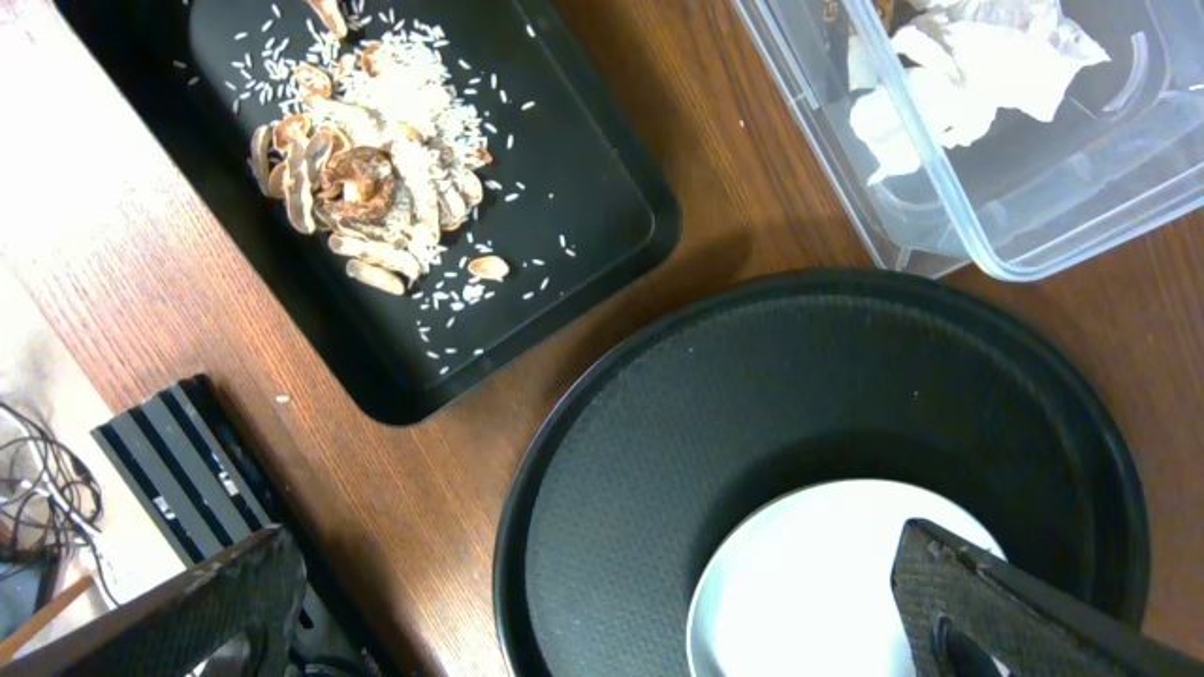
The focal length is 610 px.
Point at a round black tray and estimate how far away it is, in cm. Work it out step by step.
Location: (838, 375)
Opposite edges: (507, 500), (1117, 431)
Span in the image = √((1117 - 507)² + (500 - 431)²) = 614 px
True span ≈ 33.4 cm
Distance = focal length · true span / span in the image = 610 · 33.4 / 614 = 33.2 cm
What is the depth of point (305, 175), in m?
0.312
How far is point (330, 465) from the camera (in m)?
0.352
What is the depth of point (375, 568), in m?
0.363
